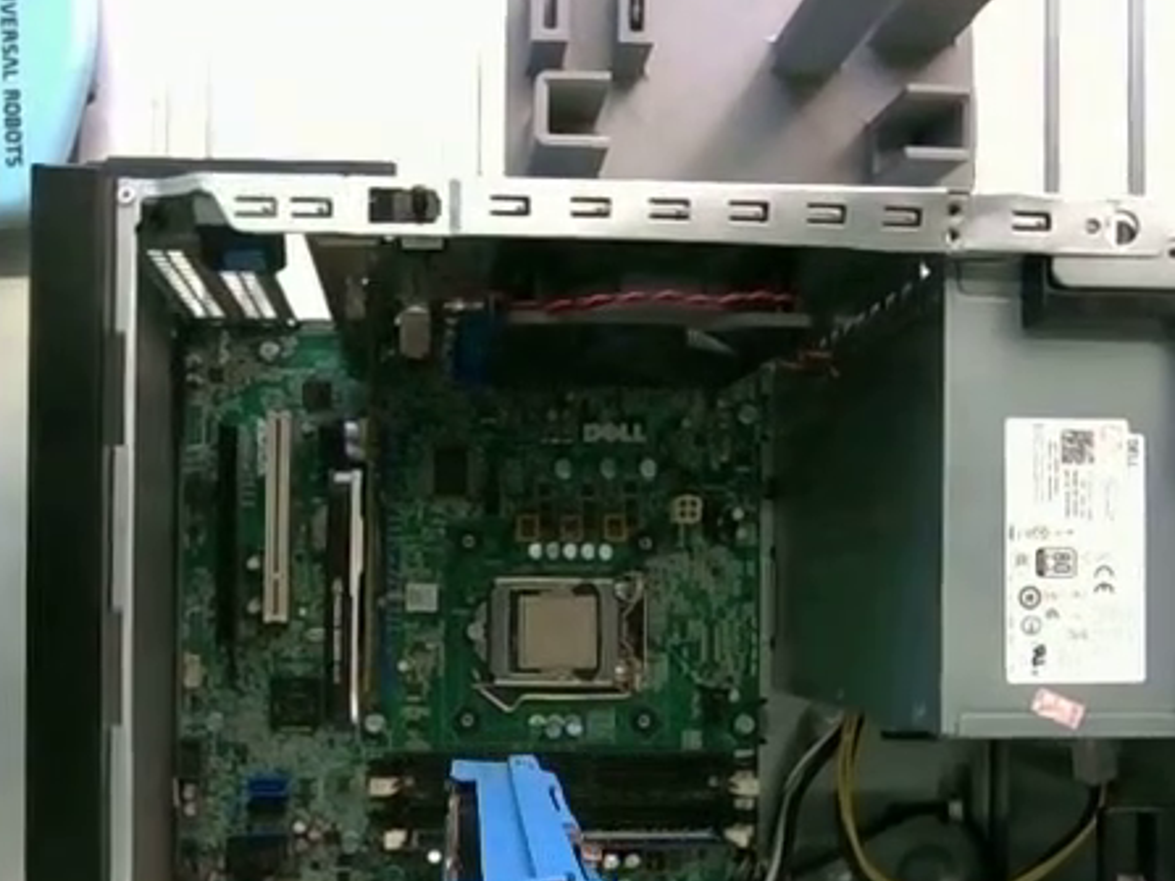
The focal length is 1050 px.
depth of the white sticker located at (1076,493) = 30.4 centimeters.
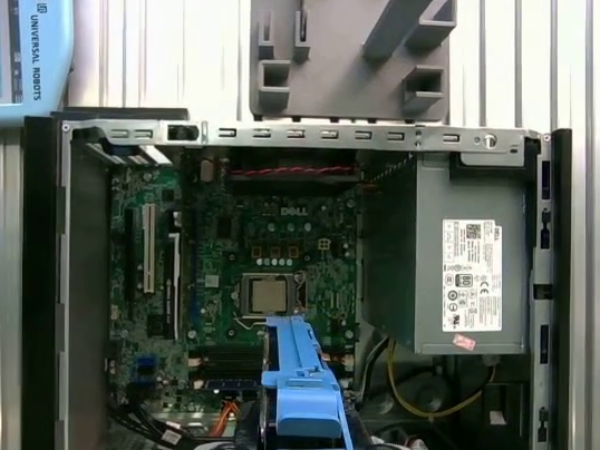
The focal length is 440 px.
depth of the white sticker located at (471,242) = 30.5 centimeters.
